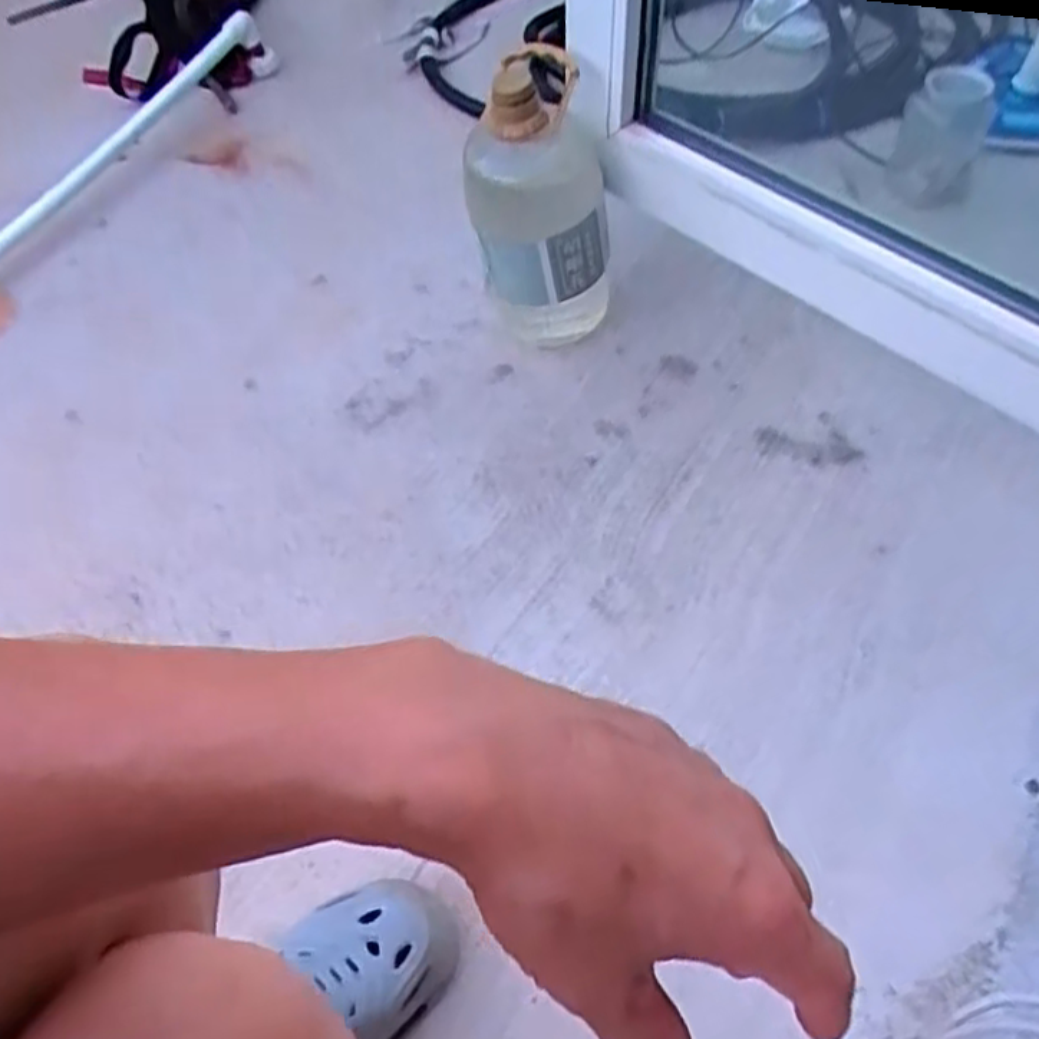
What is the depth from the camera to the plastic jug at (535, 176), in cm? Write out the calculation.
Edges: (503, 57), (569, 342)
True size parallel to the image plane: about 30.1 cm
Apparent size = sqrt((569 - 503)^2 + (342 - 57)^2) = 293 px
Focal length: about 870 px
Depth = focal length * true size / apparent size = 870 * 30.1 / 293 = 89.4 cm
